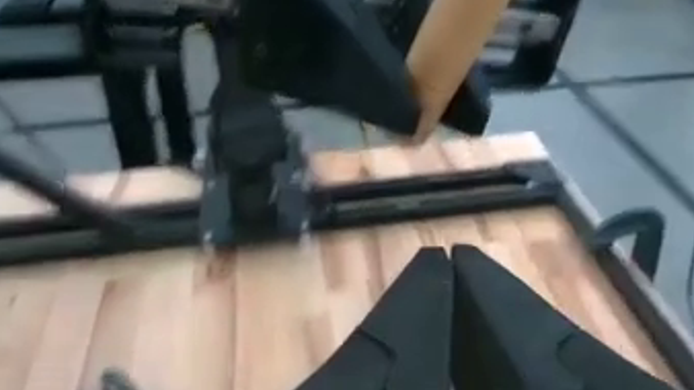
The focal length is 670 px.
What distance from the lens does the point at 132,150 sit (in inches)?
48.51

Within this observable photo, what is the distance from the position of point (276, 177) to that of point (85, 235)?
0.22 m

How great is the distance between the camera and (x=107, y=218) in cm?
73.9

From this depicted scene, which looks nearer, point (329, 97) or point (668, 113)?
point (329, 97)

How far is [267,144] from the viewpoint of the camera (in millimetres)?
715

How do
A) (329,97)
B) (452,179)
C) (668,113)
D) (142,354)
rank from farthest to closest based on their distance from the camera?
(668,113), (452,179), (142,354), (329,97)

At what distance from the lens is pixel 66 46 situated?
1.14m

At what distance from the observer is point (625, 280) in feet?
2.20

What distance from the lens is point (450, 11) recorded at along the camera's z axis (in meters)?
0.16

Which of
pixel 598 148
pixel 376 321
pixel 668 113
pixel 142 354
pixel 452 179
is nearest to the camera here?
pixel 376 321

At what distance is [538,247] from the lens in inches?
29.19

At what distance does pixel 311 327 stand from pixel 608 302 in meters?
0.30

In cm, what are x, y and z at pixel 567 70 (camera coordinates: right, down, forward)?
(110.7, -62.2, 324.0)

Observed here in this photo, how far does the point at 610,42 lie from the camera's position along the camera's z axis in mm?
3521

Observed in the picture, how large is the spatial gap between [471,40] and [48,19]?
1221 millimetres

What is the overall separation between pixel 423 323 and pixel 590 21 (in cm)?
413.2

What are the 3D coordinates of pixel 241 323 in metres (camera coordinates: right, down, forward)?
(-0.102, 0.125, 0.665)

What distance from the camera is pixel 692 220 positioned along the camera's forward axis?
7.163 feet

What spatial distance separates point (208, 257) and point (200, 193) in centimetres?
10.0

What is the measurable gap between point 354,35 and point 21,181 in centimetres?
60.7

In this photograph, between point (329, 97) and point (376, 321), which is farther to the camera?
point (329, 97)

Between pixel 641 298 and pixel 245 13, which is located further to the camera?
pixel 641 298

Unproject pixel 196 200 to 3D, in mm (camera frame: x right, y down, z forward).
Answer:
(-180, 5, 813)
